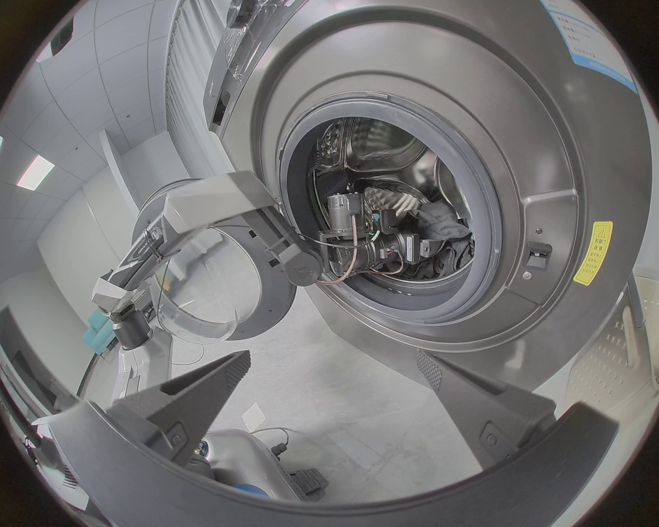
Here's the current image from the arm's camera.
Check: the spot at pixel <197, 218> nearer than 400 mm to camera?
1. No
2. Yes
2.
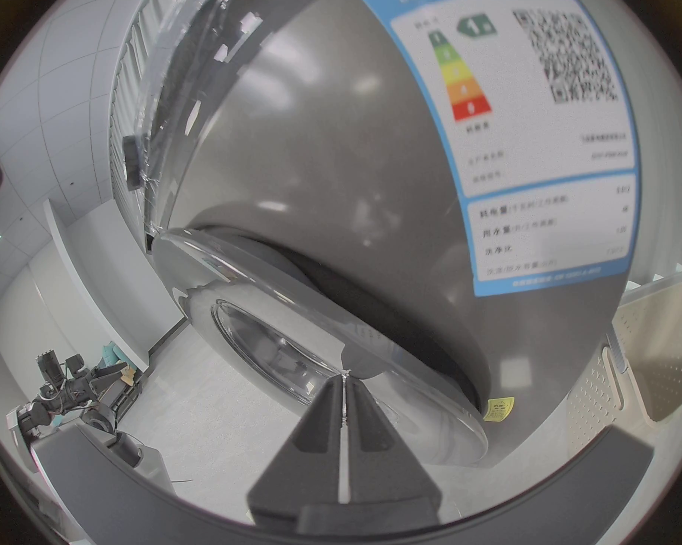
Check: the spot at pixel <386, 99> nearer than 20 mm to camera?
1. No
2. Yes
1.
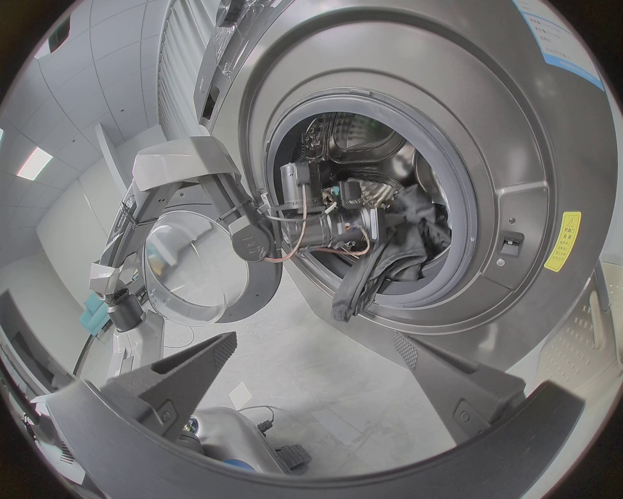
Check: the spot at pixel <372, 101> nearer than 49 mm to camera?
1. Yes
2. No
2.
